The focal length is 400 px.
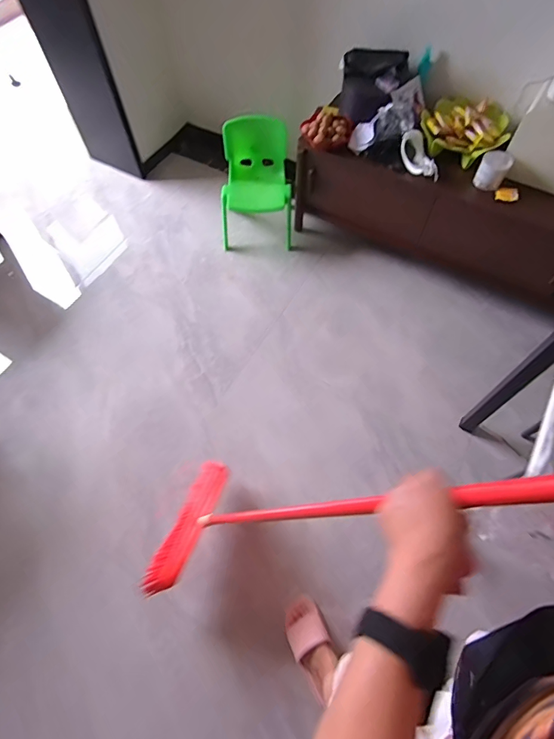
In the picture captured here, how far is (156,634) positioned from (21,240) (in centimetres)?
201.7

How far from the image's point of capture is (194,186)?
1864 millimetres

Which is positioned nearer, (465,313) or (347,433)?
(347,433)

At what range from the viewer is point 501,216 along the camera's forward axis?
1229 mm

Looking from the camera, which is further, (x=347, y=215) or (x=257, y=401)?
(x=347, y=215)

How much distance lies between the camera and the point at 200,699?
1.129m

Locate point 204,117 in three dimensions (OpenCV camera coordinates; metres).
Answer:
(-0.341, -1.182, 1.865)

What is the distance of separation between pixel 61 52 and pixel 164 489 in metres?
1.775

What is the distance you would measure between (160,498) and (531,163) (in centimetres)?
155.3

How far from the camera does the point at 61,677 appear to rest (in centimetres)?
121.7

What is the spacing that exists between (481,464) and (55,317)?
181.6cm

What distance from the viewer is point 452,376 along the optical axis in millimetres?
1413

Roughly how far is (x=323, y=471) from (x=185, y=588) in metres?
0.547

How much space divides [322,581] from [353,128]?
1.449 meters

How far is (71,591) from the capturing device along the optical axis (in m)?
1.297

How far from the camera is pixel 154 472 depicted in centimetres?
136.6

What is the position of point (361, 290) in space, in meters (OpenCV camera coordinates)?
(0.330, -0.309, 1.553)

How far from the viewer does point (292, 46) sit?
5.230 feet

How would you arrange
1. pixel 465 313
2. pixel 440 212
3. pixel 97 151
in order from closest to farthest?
pixel 440 212
pixel 465 313
pixel 97 151

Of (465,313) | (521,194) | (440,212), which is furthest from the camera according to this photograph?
(465,313)

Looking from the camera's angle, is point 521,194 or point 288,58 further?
point 288,58

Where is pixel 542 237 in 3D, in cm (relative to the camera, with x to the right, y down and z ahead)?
(80.7, -40.0, 120.7)

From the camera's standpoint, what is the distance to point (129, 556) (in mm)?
1265
